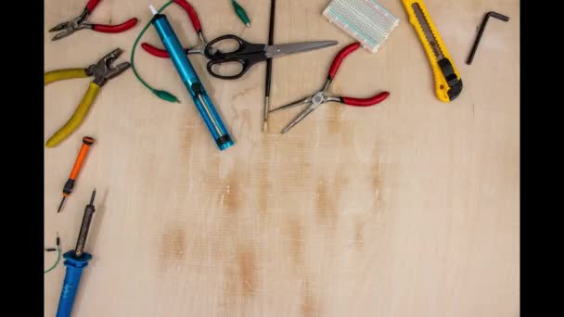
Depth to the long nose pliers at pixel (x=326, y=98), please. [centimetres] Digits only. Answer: 81.1
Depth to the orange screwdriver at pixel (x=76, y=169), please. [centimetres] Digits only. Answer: 81.8
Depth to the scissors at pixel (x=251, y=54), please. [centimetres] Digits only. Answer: 81.3
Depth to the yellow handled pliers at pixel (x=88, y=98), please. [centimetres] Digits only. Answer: 82.1
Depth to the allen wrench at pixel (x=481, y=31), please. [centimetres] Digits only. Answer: 82.9
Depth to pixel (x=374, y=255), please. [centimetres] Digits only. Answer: 81.1
